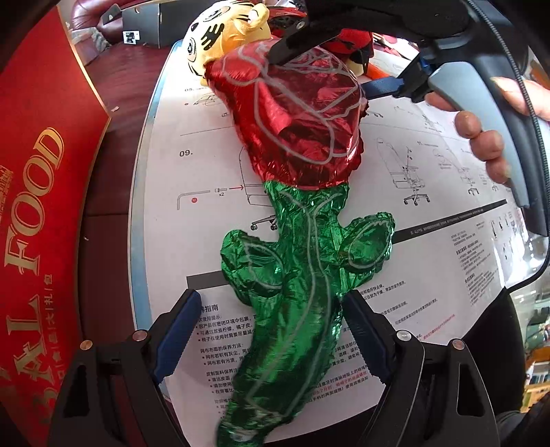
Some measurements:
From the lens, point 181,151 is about 157mm away.
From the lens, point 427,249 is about 153mm away.
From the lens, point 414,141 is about 209mm away.
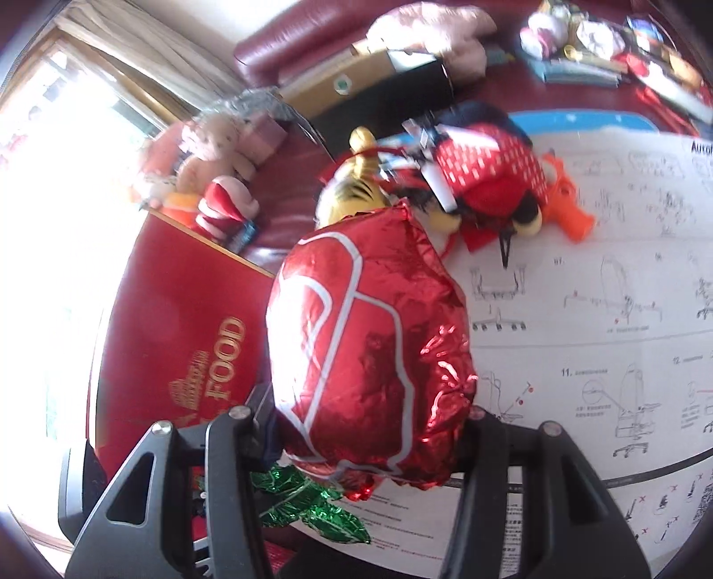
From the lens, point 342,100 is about 390mm away.
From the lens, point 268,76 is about 882mm away.
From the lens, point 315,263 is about 89mm away.
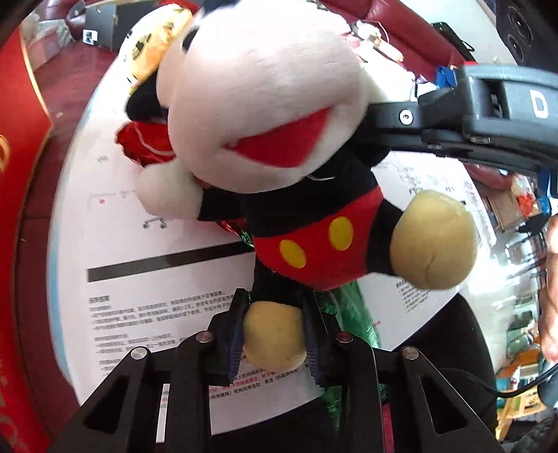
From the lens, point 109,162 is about 145mm away.
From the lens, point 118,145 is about 154mm away.
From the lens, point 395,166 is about 257mm away.
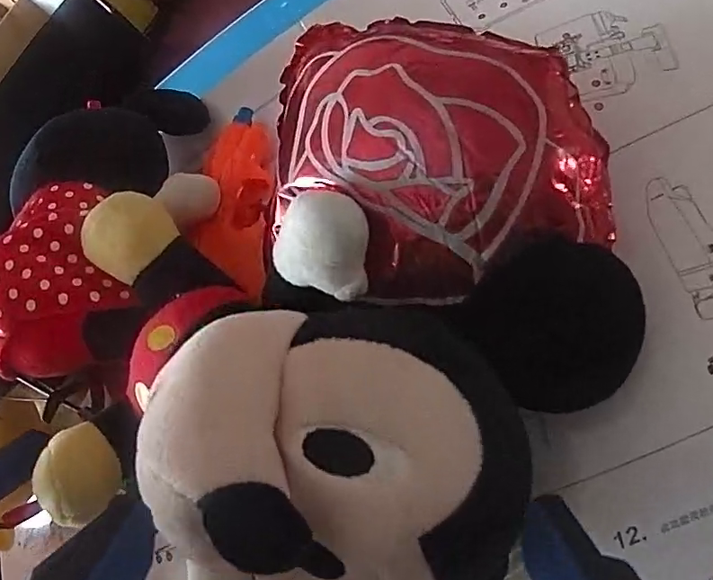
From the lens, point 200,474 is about 108mm away.
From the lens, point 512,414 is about 130mm away.
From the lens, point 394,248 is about 160mm away.
